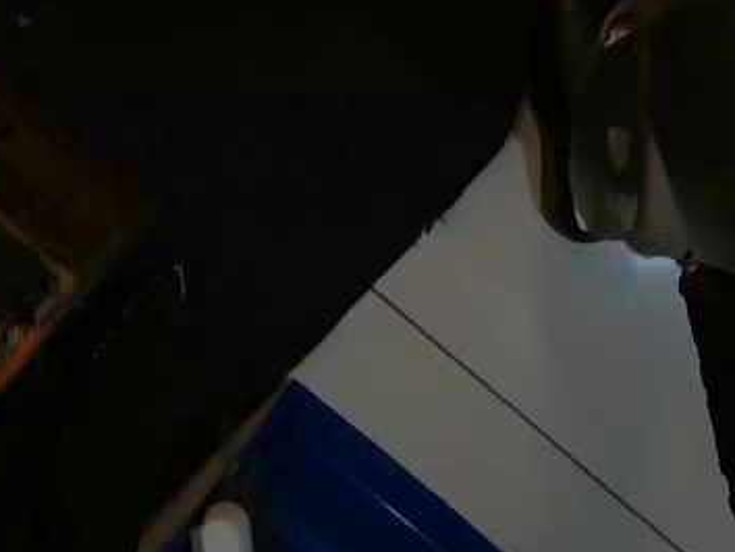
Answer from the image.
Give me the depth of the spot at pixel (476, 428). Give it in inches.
It's 27.4 in away.
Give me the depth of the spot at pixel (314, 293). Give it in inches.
It's 24.1 in away.
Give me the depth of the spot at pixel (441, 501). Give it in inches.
It's 27.6 in away.
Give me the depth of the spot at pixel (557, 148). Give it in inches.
It's 24.0 in away.
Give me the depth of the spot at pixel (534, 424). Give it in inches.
It's 27.3 in away.
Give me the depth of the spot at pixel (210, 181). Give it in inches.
It's 22.8 in away.
